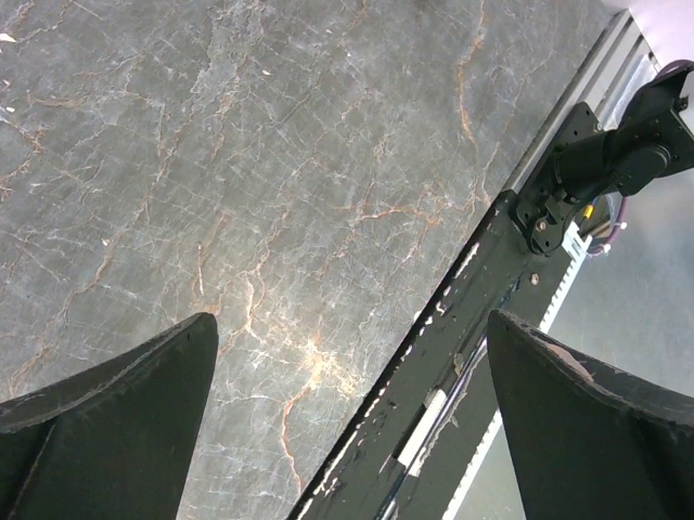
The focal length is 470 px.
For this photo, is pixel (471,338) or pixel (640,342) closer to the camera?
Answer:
pixel (471,338)
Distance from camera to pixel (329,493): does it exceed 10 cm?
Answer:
yep
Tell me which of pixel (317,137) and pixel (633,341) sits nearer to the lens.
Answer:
pixel (317,137)
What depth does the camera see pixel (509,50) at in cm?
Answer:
about 49.7 cm
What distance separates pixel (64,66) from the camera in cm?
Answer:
about 28.5 cm
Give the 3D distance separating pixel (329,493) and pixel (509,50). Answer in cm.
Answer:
about 46.5 cm
